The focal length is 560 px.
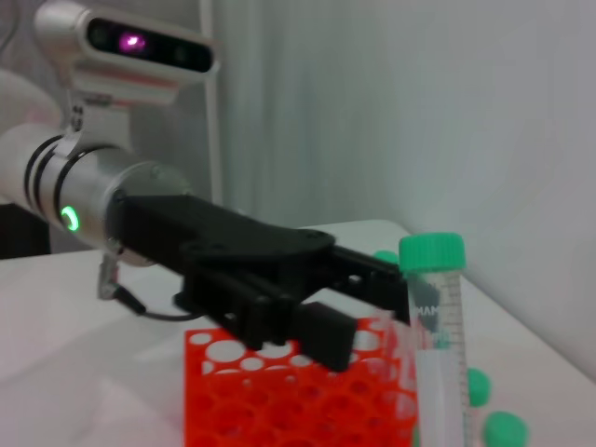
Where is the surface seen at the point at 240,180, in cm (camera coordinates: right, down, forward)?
(-18.3, -12.9, 162.0)

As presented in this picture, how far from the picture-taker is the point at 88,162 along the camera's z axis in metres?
0.231

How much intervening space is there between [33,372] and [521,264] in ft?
1.486

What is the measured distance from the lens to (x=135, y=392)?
433 millimetres

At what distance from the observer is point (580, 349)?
50.9 cm

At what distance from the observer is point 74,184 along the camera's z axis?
228 millimetres

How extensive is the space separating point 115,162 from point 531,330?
0.471 m

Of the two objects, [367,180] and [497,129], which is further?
[367,180]

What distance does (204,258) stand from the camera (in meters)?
0.166

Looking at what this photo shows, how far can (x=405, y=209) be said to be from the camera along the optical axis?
0.765m

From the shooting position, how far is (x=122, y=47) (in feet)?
0.734

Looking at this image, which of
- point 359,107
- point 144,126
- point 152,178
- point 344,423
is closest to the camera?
point 152,178

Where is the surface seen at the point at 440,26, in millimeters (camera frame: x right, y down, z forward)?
(155, -227, 651)

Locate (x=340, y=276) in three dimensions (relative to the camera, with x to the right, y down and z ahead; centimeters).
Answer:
(1.3, 1.8, 19.9)

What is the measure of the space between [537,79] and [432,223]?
23.4 cm

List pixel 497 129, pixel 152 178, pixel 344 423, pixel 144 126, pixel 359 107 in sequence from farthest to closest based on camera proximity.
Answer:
pixel 144 126 → pixel 359 107 → pixel 497 129 → pixel 344 423 → pixel 152 178

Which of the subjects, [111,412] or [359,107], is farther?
[359,107]

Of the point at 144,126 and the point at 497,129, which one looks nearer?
the point at 497,129

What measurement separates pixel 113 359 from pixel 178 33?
317mm

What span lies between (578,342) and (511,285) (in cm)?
9.2

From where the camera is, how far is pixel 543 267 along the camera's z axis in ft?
1.774

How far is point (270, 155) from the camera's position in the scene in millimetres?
1318

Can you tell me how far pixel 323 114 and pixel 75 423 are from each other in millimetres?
706
